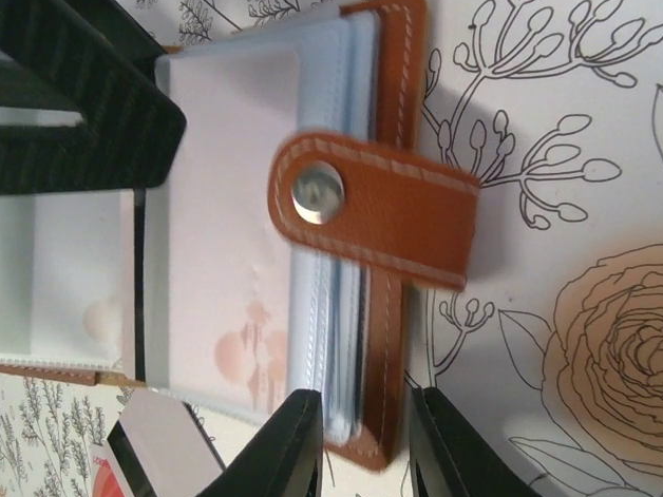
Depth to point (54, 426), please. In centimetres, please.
20.6 centimetres
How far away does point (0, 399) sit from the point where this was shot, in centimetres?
24.3 centimetres
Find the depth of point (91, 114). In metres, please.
0.076 metres
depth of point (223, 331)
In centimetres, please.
11.6 centimetres
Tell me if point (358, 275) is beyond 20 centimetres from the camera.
Nope
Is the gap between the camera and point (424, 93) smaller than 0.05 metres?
Nope
